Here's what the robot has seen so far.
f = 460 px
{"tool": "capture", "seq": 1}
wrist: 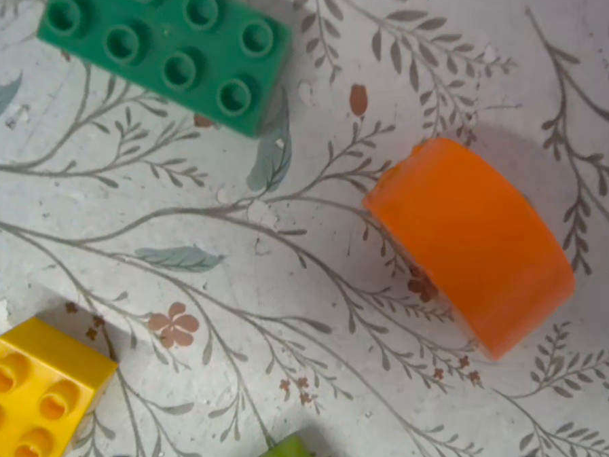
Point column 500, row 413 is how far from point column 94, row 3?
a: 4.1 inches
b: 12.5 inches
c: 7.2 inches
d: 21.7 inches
c
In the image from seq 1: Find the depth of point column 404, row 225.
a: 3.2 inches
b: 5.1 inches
b
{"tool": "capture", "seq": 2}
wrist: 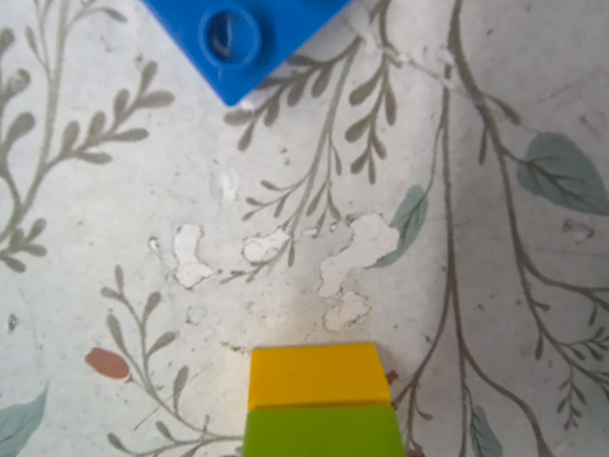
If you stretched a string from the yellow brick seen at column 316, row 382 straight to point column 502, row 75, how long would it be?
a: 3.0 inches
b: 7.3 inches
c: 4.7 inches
a
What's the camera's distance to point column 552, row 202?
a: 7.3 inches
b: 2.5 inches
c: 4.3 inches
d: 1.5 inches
c
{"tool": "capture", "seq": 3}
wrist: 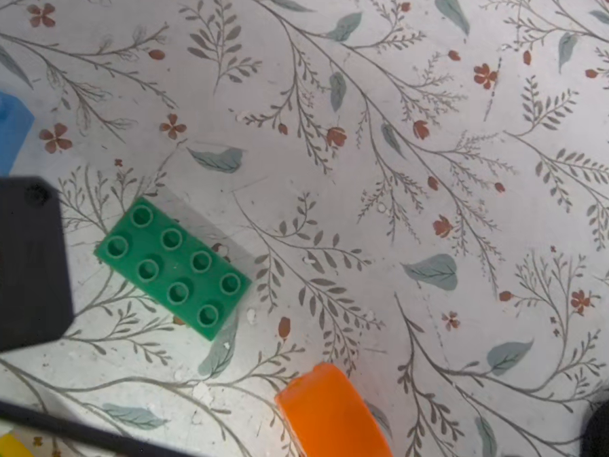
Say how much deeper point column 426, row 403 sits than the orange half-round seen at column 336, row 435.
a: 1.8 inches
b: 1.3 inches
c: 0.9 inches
a
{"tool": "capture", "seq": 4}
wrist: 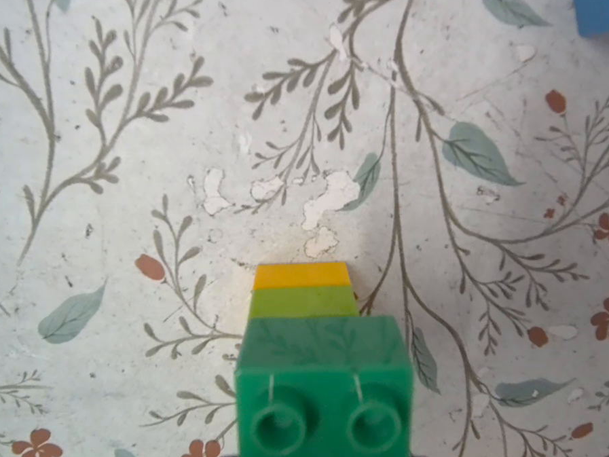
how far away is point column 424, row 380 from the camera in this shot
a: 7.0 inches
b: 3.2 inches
a
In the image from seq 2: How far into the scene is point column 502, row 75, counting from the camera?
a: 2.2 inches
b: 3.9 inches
b
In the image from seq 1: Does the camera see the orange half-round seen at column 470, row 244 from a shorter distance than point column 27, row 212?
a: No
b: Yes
b
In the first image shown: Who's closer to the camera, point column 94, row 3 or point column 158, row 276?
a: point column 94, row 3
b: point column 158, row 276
a
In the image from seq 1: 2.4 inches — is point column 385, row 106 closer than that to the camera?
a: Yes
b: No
b
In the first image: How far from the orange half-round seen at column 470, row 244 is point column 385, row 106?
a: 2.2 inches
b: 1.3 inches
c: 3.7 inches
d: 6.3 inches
a
